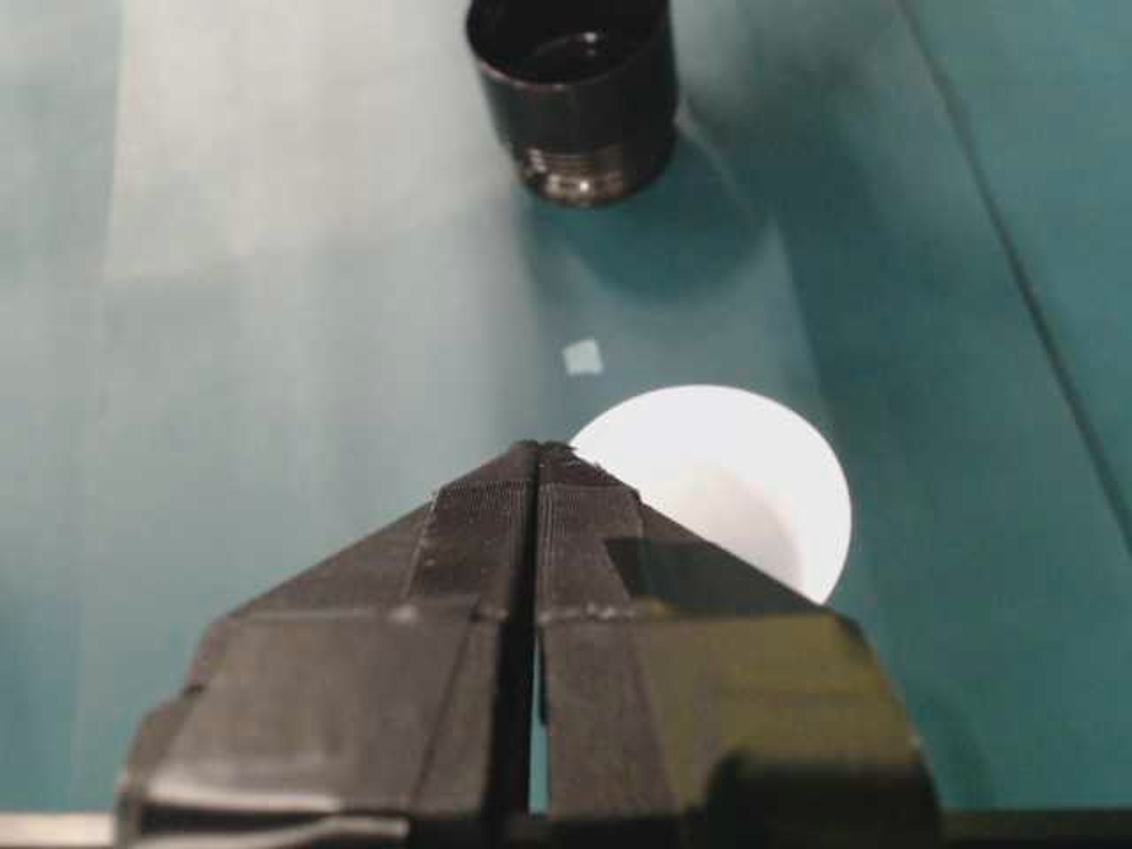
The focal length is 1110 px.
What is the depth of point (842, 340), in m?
0.381
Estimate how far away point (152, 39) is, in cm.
51.4
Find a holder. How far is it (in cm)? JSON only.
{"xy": [572, 91], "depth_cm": 35.6}
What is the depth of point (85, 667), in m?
0.366
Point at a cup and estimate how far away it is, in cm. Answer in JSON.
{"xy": [726, 478], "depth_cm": 31.5}
